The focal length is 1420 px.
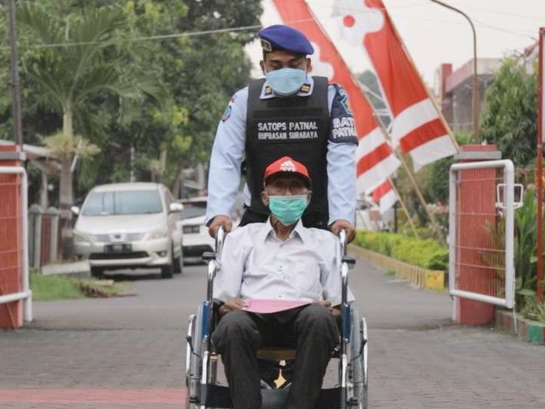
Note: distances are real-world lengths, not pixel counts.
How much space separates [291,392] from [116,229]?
2100 centimetres

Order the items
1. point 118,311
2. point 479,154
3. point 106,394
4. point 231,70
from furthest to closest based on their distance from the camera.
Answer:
point 231,70 > point 118,311 > point 479,154 > point 106,394

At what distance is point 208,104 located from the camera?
4603cm

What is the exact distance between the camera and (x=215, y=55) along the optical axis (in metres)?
47.4

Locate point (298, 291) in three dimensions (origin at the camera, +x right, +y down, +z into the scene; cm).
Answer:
(11, 37, 599)

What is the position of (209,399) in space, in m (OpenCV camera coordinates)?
(-0.26, 0.81, 5.84)

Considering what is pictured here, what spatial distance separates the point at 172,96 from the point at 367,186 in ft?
69.1

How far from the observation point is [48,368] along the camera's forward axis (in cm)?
1067

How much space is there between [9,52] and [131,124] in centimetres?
945

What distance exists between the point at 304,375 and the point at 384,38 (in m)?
19.0

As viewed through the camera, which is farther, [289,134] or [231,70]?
[231,70]

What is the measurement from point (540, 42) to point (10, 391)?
230 inches

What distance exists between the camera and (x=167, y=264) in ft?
90.0

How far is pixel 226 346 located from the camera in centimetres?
574

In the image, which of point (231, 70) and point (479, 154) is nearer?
point (479, 154)

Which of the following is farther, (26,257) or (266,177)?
(26,257)

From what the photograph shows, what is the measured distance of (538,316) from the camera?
41.5 ft

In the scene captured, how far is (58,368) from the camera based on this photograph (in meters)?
10.7

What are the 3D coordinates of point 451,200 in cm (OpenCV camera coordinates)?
(177, -4, 1400)

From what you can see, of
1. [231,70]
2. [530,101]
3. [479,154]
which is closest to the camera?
[479,154]

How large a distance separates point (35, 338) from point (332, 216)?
7.20m

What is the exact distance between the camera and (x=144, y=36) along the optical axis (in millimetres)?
42314

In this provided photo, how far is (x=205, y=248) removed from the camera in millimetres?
32736
